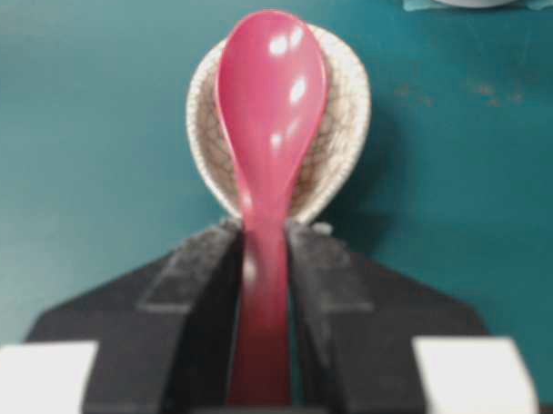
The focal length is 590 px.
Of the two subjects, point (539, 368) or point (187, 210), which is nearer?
point (539, 368)

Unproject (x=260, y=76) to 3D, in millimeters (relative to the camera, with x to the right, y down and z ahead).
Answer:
(-5, -44, 202)

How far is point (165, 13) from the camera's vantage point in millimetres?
269

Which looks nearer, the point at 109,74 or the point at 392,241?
the point at 392,241

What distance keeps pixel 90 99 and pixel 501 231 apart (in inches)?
6.57

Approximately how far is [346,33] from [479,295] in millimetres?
129

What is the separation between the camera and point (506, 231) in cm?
20.2

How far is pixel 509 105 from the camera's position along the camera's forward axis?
23.2cm

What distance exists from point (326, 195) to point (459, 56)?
10.5 centimetres

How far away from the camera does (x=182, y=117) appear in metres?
0.24

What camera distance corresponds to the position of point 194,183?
0.22 meters

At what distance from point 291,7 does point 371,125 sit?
0.08 metres

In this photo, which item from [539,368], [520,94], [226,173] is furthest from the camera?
[520,94]

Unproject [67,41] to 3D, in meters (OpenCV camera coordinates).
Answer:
(-0.092, -0.073, 0.262)

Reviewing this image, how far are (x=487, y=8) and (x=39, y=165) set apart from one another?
0.658ft

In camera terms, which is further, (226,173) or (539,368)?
(226,173)

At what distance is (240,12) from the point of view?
268mm

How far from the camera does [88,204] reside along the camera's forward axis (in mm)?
215

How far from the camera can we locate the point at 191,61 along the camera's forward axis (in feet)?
0.83

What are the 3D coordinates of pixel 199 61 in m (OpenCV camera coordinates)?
(-0.033, -0.062, 0.252)

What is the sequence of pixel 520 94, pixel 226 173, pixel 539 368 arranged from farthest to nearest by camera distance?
pixel 520 94, pixel 226 173, pixel 539 368

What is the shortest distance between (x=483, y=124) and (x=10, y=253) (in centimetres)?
18.0

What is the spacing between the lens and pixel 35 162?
226mm
